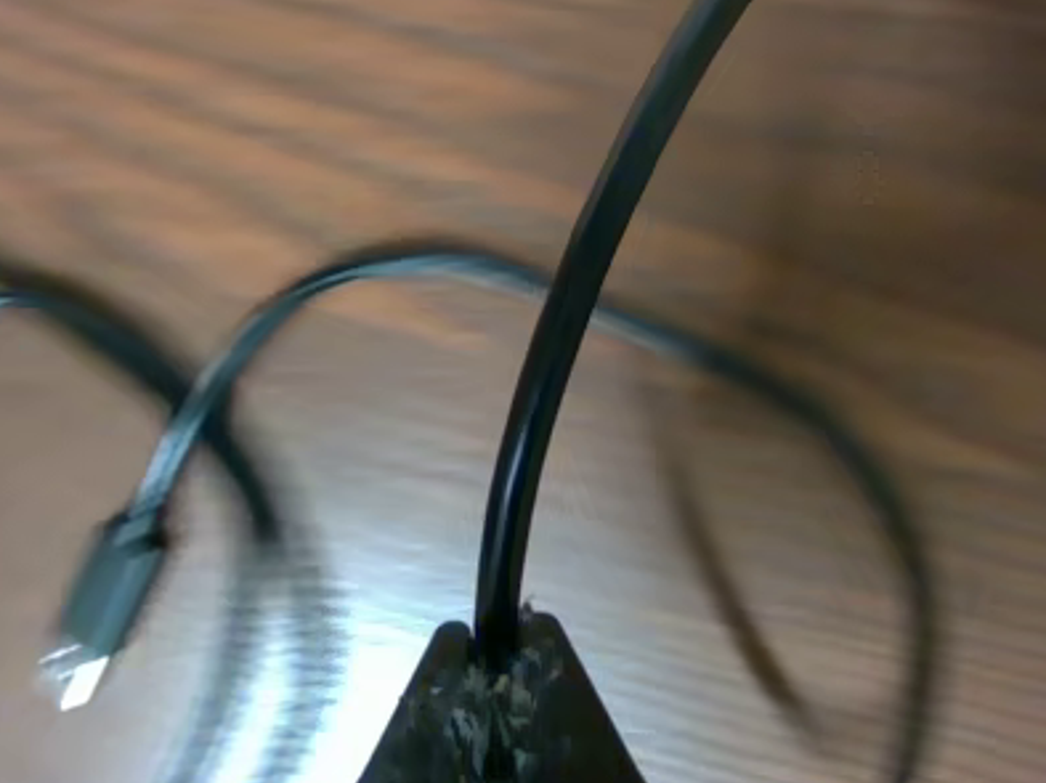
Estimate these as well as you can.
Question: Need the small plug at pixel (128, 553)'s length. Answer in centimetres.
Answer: 4.8

